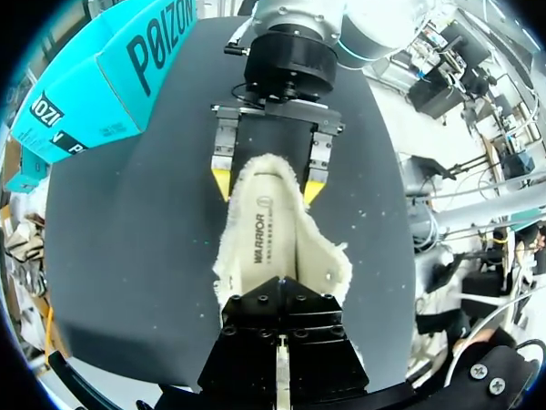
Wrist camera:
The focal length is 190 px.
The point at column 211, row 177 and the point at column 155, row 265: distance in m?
My estimate is 0.130 metres.
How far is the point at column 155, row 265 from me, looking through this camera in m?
Its depth is about 0.192 metres.
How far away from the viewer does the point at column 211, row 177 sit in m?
That's 0.228 metres.
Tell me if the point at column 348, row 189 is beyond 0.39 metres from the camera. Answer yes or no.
No
